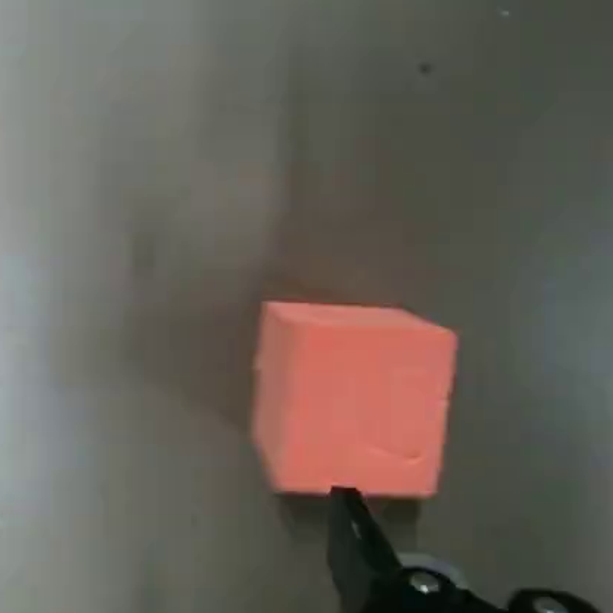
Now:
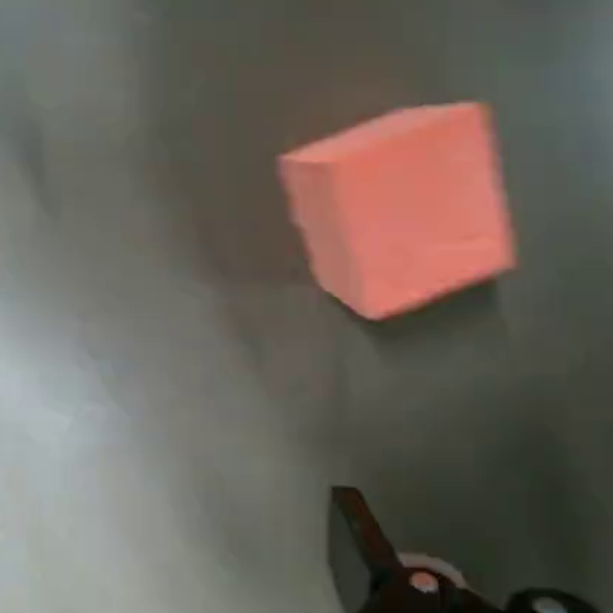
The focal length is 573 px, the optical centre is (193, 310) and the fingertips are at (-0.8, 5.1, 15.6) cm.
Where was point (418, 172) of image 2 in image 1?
[376, 370]
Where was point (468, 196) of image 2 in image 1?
[416, 412]
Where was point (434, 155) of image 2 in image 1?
[398, 360]
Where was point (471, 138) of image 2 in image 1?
[438, 360]
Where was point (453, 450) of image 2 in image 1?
out of view
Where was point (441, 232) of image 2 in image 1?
[378, 435]
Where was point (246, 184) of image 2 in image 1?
[224, 311]
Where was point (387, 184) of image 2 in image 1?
[344, 369]
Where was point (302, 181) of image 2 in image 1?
[273, 332]
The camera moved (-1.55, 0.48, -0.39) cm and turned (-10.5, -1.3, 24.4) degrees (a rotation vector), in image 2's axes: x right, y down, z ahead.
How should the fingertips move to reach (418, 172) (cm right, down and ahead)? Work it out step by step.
Same point in image 1: (376, 370)
Lens distortion: small
Corrected for the turn = (376, 370) rotated by (10.5, 1.3, -24.4) degrees = (378, 183)
Shift in x = 378 - 418 = -40 px
Pixels from centre = 378 - 193 = 185 px
Depth = (focal length * move right - pixels from centre * move ahead) / shift = (573 * (-1.55) - 185 * (-0.39)) / (-40) = (-888.15 - (-72.15)) / (-40) = -816 / (-40) = 20.4 cm
Right of the camera = (x - centre x) * depth / focal length = (418 - 193) * 20.4 / 573 = 8.0 cm
Down from the camera = (y - centre y) * depth / focal length = (172 - 310) * 20.4 / 573 = -4.9 cm
From the fingertips = (right, down, depth) - fingertips = (8.0, -4.9, 20.4) - (-0.8, 5.1, 15.6) = (8.8, -10.0, 4.8) cm
Between the fingers? no
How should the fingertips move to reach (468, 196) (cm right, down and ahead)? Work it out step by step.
Same point in image 1: (416, 412)
Lens distortion: small
Corrected for the turn = (416, 412) rotated by (10.5, 1.3, -24.4) degrees = (431, 205)
Shift in x = 431 - 468 = -37 px
Pixels from centre = 431 - 193 = 238 px
Depth = (focal length * move right - pixels from centre * move ahead) / shift = (573 * (-1.55) - 238 * (-0.39)) / (-37) = (-888.15 - (-92.82)) / (-37) = -795.33 / (-37) = 21.5 cm
Right of the camera = (x - centre x) * depth / focal length = (468 - 193) * 21.5 / 573 = 10.3 cm
Down from the camera = (y - centre y) * depth / focal length = (196 - 310) * 21.5 / 573 = -4.3 cm
From the fingertips = (right, down, depth) - fingertips = (10.3, -4.3, 21.5) - (-0.8, 5.1, 15.6) = (11.1, -9.4, 5.9) cm
Between the fingers? no
